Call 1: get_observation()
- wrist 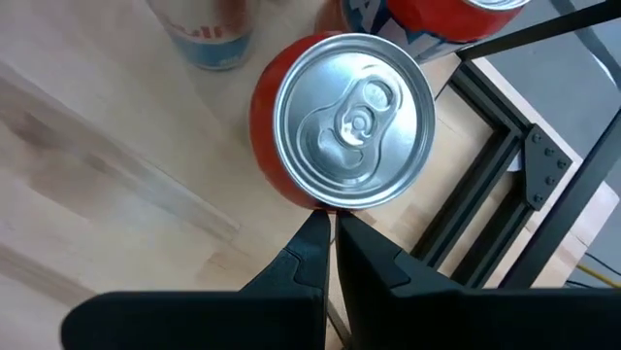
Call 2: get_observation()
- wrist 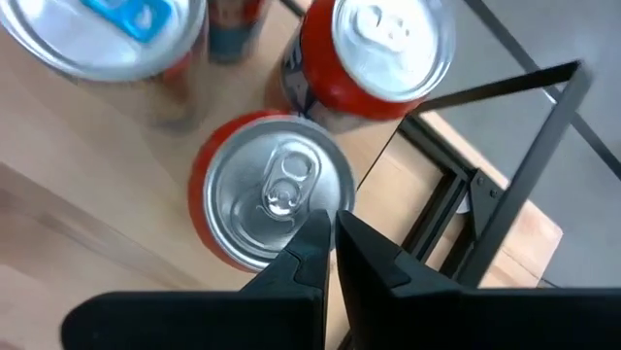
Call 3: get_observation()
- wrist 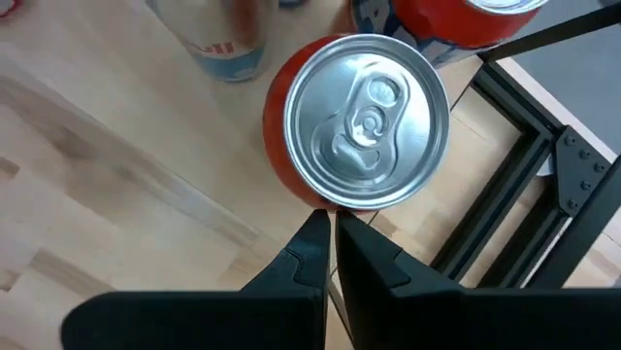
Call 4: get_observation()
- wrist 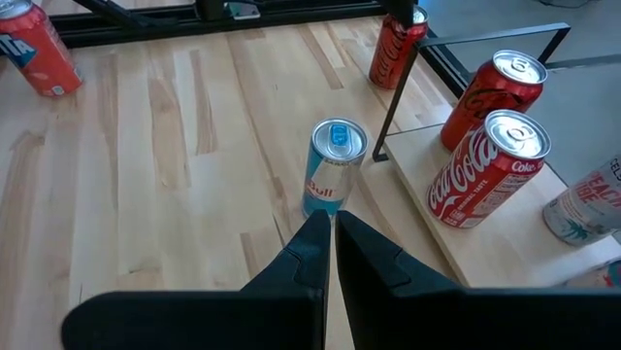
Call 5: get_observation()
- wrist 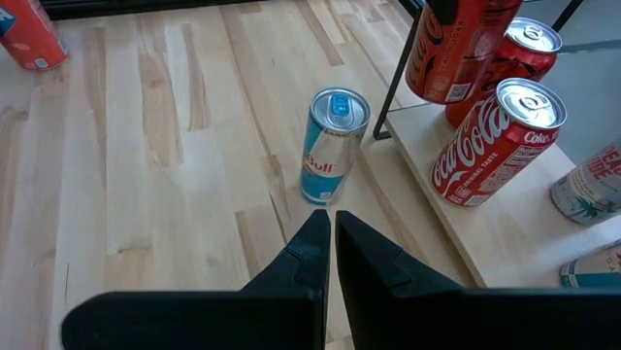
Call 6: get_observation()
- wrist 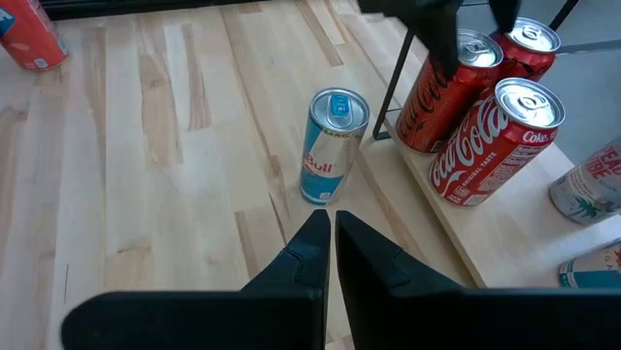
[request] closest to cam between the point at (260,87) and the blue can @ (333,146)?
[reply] the blue can @ (333,146)
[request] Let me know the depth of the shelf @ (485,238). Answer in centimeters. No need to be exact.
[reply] ~31 cm
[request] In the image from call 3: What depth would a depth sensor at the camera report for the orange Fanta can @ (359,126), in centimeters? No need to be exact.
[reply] ~10 cm
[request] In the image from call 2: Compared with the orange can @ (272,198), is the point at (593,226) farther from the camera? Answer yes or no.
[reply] yes
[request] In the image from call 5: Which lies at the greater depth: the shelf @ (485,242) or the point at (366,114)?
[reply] the shelf @ (485,242)
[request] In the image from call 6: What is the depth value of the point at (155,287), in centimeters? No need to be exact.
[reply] ~30 cm
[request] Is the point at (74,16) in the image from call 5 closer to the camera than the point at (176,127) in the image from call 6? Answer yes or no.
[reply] no
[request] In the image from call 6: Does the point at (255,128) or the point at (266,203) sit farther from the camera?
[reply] the point at (255,128)
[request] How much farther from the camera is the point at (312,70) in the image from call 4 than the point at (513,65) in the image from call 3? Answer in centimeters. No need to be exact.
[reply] 27 cm
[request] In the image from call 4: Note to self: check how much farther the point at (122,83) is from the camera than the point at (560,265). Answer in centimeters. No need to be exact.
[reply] ~17 cm
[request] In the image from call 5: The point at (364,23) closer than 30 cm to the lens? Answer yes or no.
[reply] no
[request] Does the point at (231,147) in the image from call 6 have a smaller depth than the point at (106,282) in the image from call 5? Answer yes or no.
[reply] no
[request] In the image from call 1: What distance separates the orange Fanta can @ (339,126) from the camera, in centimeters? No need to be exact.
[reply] ~10 cm
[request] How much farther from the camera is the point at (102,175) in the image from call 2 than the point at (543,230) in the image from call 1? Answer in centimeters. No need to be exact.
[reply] 9 cm
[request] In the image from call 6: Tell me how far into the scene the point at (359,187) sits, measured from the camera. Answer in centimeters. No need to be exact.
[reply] ~39 cm
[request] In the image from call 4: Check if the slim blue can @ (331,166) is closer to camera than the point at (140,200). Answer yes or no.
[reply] yes
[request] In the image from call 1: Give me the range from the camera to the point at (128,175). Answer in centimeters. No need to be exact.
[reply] ~24 cm
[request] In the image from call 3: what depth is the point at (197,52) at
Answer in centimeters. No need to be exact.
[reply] ~14 cm
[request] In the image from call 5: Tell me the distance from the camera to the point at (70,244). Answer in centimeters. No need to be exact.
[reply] ~32 cm
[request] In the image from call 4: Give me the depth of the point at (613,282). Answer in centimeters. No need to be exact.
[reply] ~25 cm
